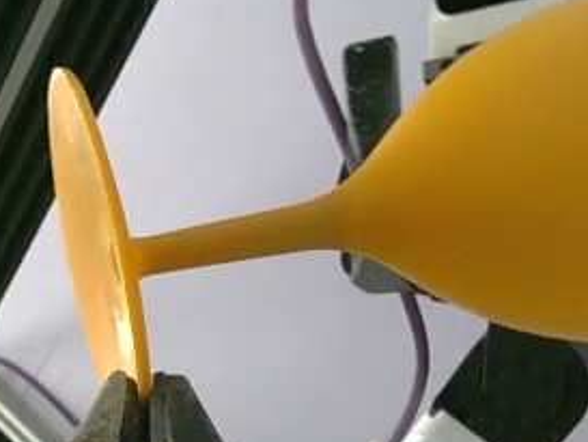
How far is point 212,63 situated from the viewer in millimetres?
856

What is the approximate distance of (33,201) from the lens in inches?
114.78

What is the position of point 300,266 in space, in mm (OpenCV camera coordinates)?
(4, 45, 846)

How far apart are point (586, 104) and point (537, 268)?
31 millimetres

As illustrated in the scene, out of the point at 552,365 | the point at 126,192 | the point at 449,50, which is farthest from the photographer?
the point at 126,192

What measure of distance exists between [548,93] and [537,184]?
0.018 meters

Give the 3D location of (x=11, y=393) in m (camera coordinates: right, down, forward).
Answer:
(-0.339, 0.207, 0.974)

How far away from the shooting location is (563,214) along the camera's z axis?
16.2cm

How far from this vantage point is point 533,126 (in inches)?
6.45

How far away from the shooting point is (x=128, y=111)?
89.9 cm

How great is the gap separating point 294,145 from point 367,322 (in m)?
0.184

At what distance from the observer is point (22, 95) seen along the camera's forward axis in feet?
8.323

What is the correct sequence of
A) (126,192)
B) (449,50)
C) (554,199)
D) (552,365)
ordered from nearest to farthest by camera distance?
(554,199), (449,50), (552,365), (126,192)

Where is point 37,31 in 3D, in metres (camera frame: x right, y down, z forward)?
(-0.752, -0.557, 2.429)

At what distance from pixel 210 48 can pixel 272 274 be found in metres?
0.236

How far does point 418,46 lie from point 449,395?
0.435 m

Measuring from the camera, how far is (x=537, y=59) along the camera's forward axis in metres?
0.172

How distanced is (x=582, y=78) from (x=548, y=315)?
0.045 m

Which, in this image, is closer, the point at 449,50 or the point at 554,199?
the point at 554,199

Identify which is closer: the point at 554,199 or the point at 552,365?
the point at 554,199

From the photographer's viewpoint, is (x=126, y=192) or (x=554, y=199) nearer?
(x=554, y=199)

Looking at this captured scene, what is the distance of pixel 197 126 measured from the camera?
869mm

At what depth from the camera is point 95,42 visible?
8.815 ft
